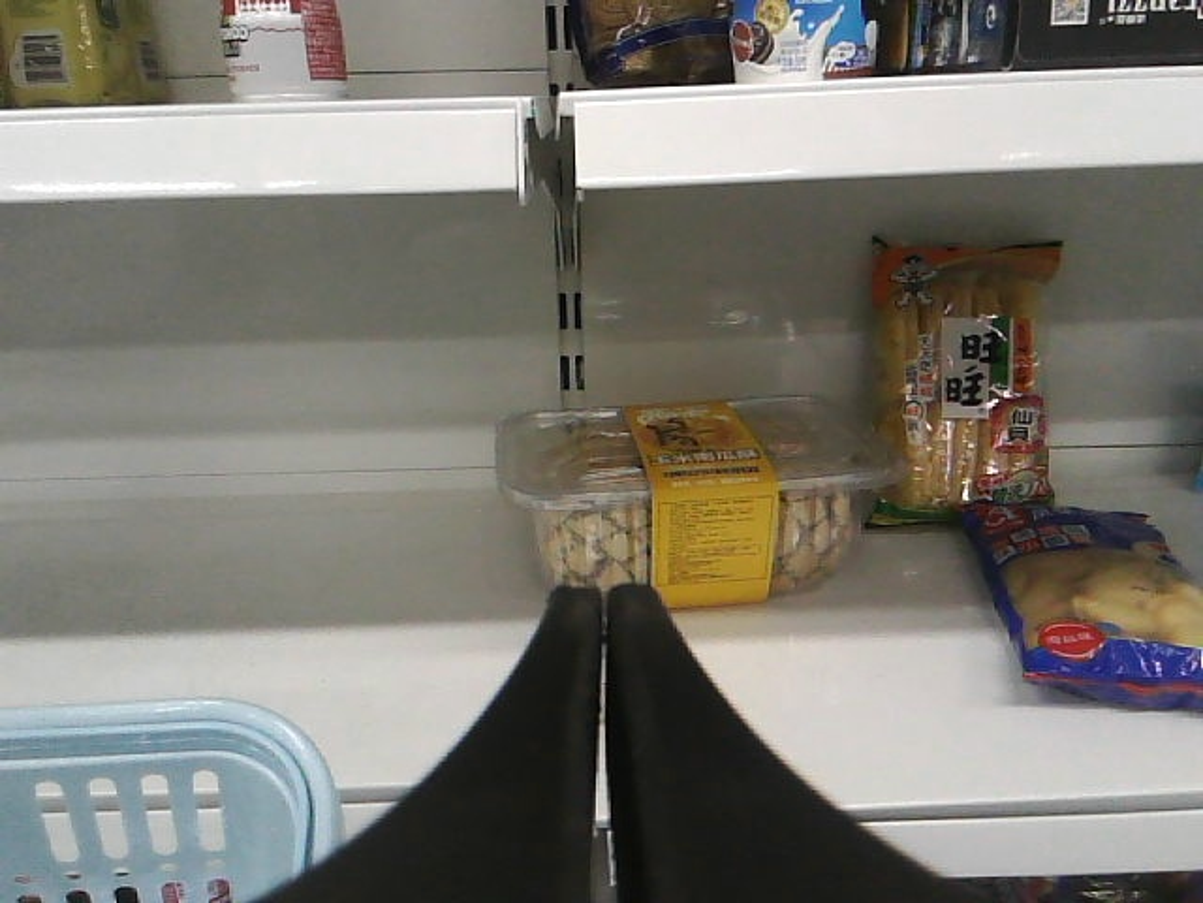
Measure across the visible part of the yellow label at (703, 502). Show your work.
Actual size ≈ 7.1 cm
Endpoints: (652, 511), (776, 490)
Size in pixels = √((776 − 652)² + (511 − 490)²) = 126 px
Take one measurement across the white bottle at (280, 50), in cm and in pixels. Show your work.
Actual size ≈ 5.0 cm
Endpoints: (224, 50), (343, 50)
Size in pixels = 343 − 224 = 119 px
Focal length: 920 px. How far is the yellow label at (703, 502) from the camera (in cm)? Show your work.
Depth = focal length × actual size / size in pixels = 920 × 7.1 / 126 = 51.8 cm
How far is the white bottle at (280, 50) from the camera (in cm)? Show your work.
Depth = focal length × actual size / size in pixels = 920 × 5.0 / 119 = 38.7 cm
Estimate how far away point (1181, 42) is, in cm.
32.6
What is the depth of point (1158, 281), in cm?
69.8
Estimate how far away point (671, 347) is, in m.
0.712
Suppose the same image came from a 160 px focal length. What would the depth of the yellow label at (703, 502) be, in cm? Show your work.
Depth = focal length × actual size / size in pixels = 160 × 7.1 / 126 = 9.0 cm
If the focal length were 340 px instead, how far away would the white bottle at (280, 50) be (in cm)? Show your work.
Depth = focal length × actual size / size in pixels = 340 × 5.0 / 119 = 14.3 cm
